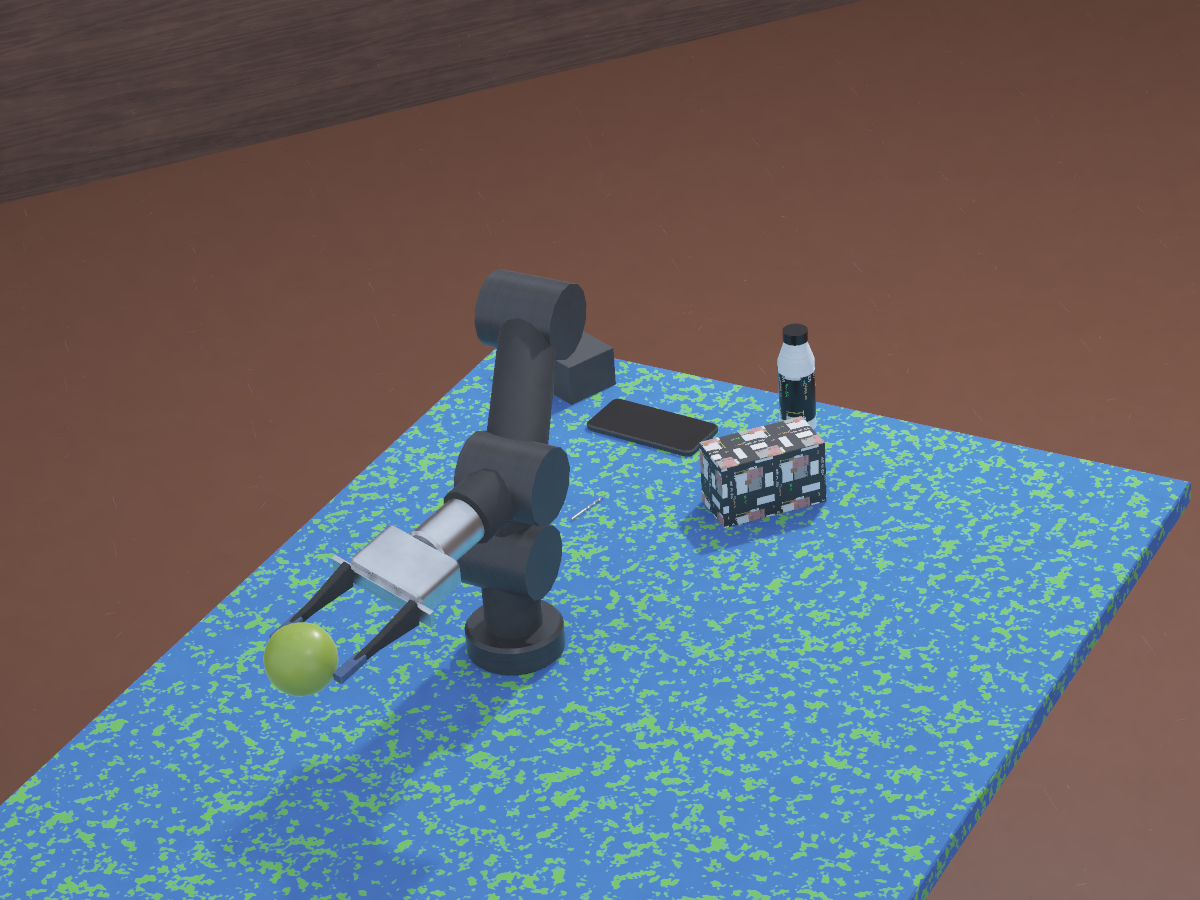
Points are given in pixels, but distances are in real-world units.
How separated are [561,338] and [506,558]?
23.9 cm

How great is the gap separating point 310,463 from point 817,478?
1.608m

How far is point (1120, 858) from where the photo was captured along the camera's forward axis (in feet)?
12.961

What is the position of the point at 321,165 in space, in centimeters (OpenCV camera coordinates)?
(-53.5, -54.7, 584.7)

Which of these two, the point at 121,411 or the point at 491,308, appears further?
the point at 121,411

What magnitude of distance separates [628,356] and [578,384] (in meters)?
1.441

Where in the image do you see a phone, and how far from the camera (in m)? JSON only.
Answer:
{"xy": [652, 427], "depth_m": 3.643}

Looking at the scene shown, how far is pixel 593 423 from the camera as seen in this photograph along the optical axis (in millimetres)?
3659

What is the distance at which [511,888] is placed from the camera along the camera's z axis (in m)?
2.942

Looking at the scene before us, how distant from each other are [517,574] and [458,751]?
0.194 m

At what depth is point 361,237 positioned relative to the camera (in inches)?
219.69

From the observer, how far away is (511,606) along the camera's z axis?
321.7 centimetres

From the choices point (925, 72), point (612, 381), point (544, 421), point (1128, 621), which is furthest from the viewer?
point (925, 72)

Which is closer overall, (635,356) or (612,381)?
(612,381)

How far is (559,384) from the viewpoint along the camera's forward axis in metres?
3.718

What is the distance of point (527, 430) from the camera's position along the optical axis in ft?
9.994

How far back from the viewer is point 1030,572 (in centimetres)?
334.7

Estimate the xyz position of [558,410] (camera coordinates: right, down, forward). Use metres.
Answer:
(-0.051, -0.048, 3.707)
